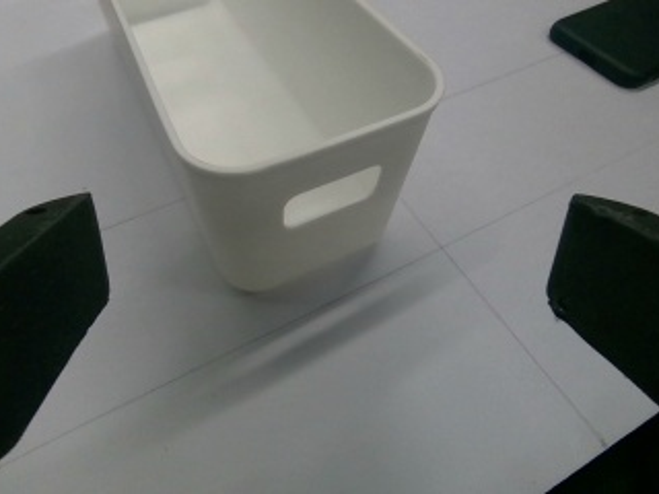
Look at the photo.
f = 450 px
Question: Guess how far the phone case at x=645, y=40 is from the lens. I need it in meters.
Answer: 0.327

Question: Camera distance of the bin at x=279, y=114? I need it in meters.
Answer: 0.281

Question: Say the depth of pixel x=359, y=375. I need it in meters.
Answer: 0.196

